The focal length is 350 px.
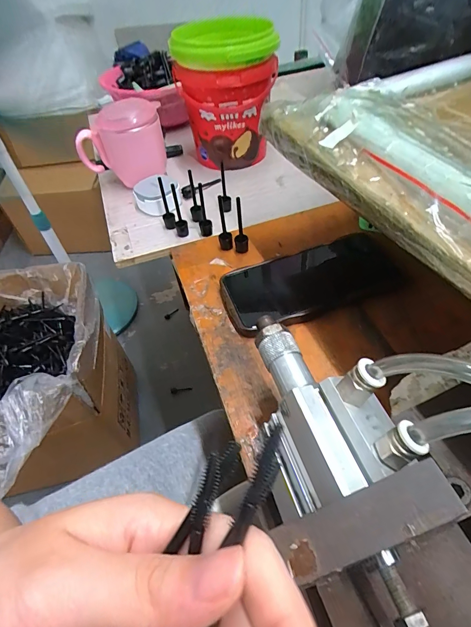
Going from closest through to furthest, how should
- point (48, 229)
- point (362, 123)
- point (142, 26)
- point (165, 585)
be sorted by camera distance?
point (165, 585) → point (362, 123) → point (48, 229) → point (142, 26)

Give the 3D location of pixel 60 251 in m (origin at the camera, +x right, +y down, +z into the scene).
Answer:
(-0.579, -0.205, 1.158)

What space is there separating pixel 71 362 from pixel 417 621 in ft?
2.038

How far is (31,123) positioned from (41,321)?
71.1 centimetres

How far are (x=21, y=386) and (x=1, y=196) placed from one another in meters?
1.109

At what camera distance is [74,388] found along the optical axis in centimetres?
63.7

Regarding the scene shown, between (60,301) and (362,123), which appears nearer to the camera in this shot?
(362,123)

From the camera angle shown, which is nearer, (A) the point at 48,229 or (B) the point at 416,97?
(B) the point at 416,97

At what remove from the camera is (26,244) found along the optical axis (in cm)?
160.2

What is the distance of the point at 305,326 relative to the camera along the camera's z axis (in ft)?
1.028

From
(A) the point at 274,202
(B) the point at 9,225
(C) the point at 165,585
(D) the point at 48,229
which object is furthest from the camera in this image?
(B) the point at 9,225

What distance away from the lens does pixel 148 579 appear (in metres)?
0.096

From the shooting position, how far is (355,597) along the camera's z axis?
0.168 metres

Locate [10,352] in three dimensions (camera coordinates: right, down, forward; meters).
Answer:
(-0.490, 0.084, 0.765)

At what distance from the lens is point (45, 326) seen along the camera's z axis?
2.707 feet

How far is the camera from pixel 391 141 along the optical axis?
21.2 cm

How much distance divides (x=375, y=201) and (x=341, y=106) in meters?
0.100

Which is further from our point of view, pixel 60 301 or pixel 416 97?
pixel 60 301

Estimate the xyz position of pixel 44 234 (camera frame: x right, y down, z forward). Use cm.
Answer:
(-57.0, -23.6, 104.8)

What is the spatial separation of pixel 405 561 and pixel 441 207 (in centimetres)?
17.4

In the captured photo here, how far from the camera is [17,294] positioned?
33.12 inches

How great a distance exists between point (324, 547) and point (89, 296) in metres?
0.707

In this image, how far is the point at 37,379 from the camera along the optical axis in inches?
24.40
